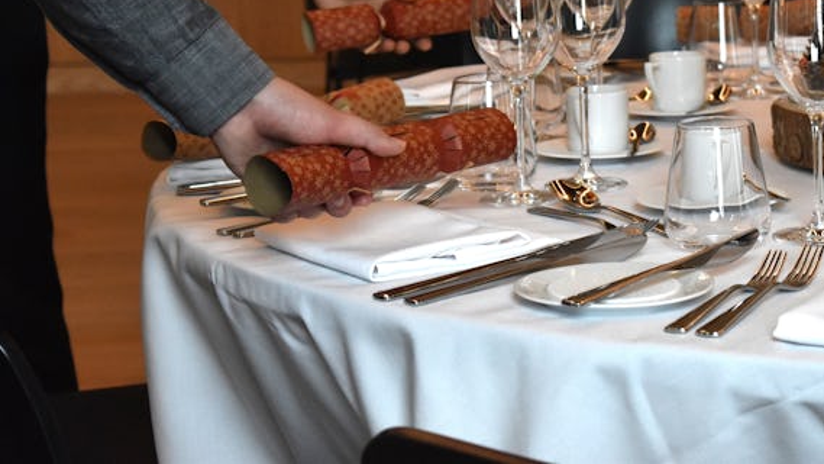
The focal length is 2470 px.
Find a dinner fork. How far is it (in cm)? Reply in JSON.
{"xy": [761, 292], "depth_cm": 181.8}
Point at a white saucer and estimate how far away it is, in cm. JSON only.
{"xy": [606, 273], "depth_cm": 185.9}
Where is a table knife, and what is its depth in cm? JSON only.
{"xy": [513, 261], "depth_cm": 189.8}
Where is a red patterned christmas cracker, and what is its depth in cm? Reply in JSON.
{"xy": [375, 171], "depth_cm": 191.2}
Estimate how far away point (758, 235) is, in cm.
194.4
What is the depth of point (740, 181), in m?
1.962
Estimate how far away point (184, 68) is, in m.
1.902
